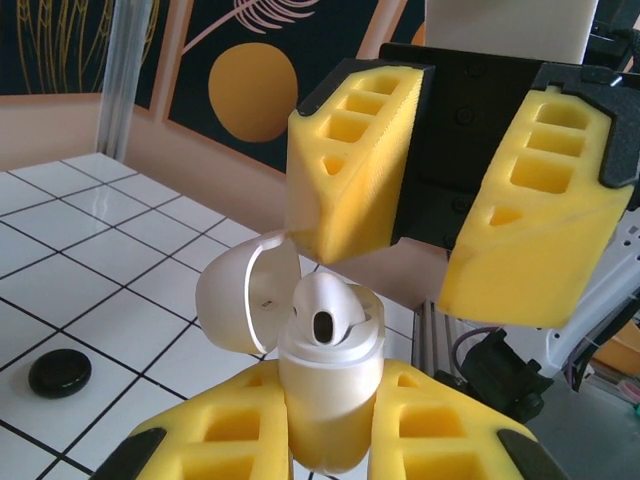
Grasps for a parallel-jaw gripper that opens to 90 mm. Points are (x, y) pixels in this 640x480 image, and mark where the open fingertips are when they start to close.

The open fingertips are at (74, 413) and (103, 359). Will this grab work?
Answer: No

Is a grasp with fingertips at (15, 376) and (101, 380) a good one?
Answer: Yes

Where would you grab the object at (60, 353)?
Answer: [[13, 380], [102, 375]]

